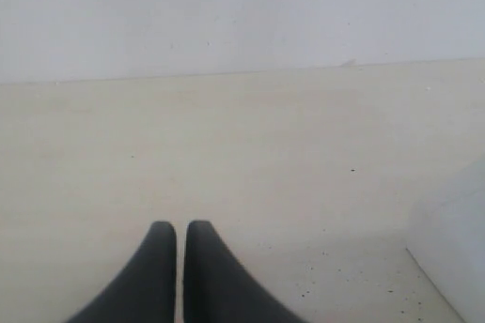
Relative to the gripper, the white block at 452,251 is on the right.
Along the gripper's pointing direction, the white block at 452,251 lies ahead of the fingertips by 15.8 cm.
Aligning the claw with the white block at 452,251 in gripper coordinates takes 17.2 cm right and 9.2 cm down.
